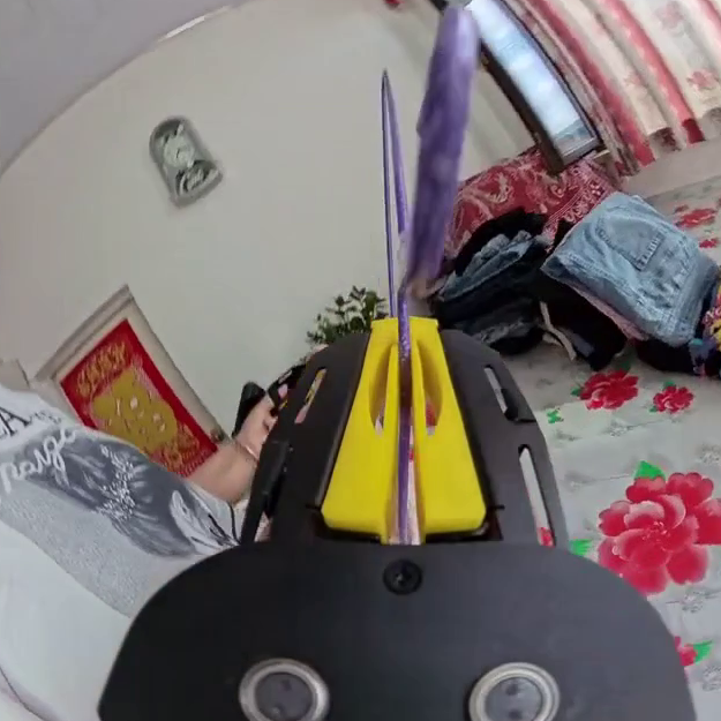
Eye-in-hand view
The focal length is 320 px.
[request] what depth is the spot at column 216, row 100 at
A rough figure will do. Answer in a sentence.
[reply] Relative to the camera, the spot at column 216, row 100 sits at a depth of 1.57 m.
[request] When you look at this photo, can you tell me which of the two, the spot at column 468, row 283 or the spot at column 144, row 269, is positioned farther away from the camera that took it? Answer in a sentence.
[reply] Looking at the spot at column 468, row 283 and the spot at column 144, row 269, the one further back is the spot at column 144, row 269.
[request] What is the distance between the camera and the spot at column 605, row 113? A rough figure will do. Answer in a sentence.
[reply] The camera sees the spot at column 605, row 113 at a depth of 1.16 m.
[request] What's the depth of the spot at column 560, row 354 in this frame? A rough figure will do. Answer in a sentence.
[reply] The distance between the lens and the spot at column 560, row 354 is 0.97 m.
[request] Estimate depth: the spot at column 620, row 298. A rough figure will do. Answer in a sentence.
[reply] The distance between the lens and the spot at column 620, row 298 is 0.58 m.
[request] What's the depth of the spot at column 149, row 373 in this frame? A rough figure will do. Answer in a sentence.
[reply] Measured from the camera, the spot at column 149, row 373 is 1.73 m away.
